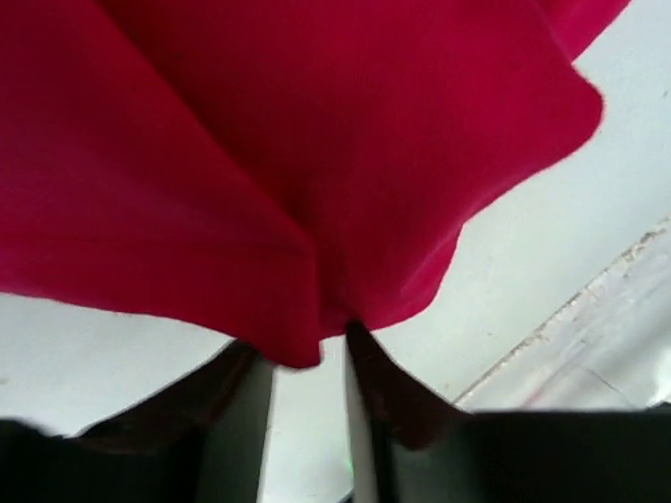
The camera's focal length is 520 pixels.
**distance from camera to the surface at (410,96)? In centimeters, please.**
Depth: 10.8 cm.

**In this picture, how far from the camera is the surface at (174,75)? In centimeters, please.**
10.7 cm or so.

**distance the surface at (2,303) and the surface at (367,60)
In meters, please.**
Looks like 0.123 m.

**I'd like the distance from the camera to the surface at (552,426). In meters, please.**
Around 0.034 m.

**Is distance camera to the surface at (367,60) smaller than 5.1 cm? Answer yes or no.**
No

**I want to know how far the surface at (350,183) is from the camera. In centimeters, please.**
11.6 cm from the camera.

